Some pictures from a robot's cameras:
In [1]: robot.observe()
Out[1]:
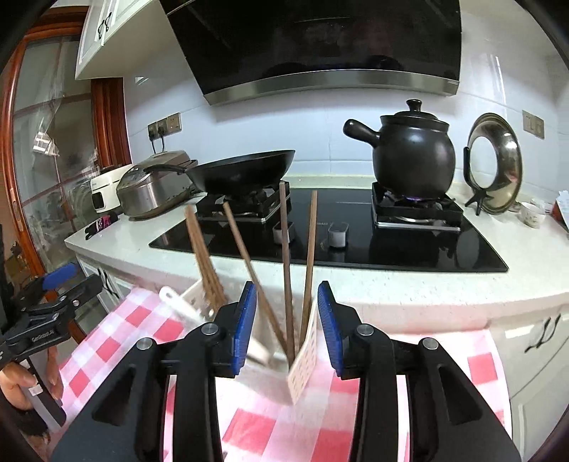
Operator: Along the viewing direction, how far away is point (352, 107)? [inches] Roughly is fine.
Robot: Approximately 26 inches
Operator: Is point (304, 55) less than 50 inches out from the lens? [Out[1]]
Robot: Yes
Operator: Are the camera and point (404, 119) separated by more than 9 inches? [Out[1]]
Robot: Yes
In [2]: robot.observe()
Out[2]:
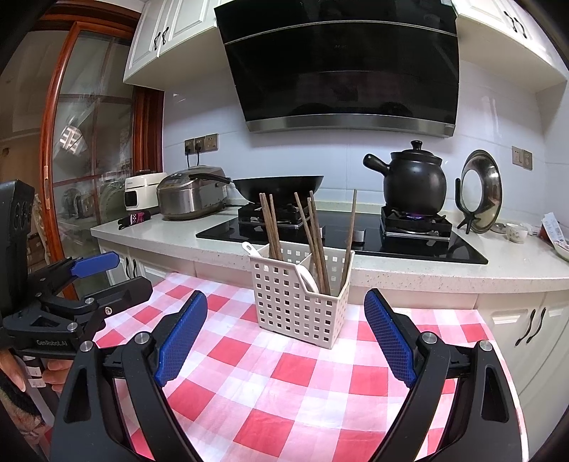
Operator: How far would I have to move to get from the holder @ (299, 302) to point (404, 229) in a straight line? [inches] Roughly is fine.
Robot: Approximately 16 inches
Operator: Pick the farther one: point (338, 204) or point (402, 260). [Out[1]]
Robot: Point (338, 204)
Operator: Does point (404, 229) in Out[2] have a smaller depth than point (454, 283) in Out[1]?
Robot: No
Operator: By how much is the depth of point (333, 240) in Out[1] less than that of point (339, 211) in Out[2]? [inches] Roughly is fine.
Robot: 21 inches
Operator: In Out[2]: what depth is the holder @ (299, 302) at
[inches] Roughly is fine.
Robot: Approximately 13 inches
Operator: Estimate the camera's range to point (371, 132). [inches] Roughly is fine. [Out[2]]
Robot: Approximately 33 inches
